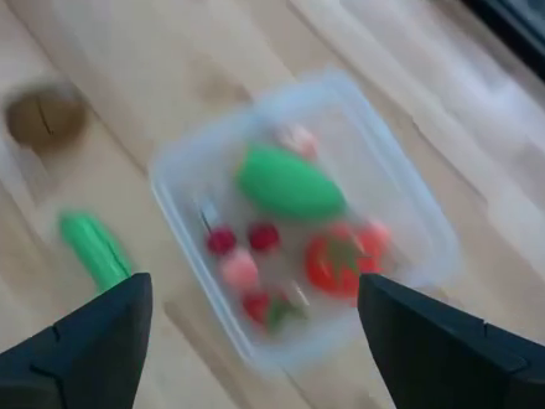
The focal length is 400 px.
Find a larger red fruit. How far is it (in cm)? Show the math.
Pixel: (344, 252)
Edges: (305, 261), (379, 261)
Size in pixels = 379 - 305 = 74 px
Physical size ≈ 5.7 cm
Depth = focal length · physical size / size in pixels = 400 · 5.7 / 74 = 30.8 cm
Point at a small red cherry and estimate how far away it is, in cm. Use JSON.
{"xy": [221, 241], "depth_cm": 32.5}
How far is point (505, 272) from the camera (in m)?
0.338
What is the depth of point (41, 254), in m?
0.331
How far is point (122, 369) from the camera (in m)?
0.081
